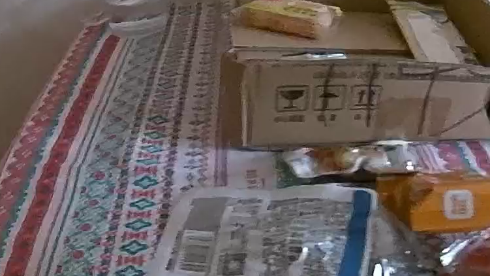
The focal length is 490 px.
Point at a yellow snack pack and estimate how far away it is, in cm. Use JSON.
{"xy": [286, 16], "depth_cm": 42.2}
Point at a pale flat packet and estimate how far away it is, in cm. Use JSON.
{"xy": [433, 33], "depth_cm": 42.7}
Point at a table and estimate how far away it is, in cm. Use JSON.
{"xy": [74, 189], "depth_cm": 29.4}
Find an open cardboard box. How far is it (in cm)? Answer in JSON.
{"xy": [348, 104], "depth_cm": 31.1}
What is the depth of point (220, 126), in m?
0.353
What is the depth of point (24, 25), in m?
0.498
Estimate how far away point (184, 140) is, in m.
0.338
